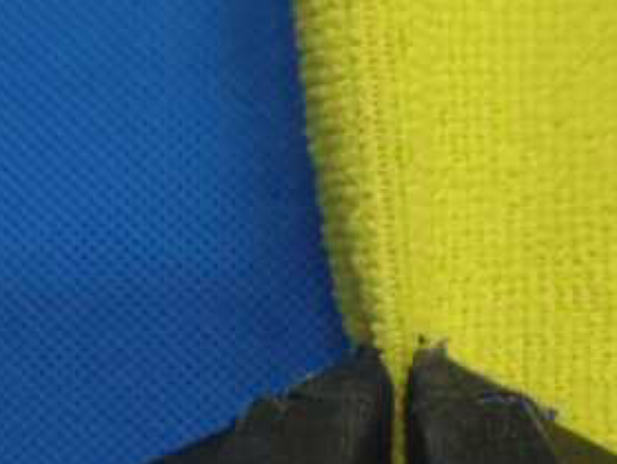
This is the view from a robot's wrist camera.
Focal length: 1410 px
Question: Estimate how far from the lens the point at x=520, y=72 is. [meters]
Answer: 0.168 m

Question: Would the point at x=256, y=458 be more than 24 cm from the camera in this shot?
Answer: no

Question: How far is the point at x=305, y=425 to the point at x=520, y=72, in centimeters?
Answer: 6.6 cm

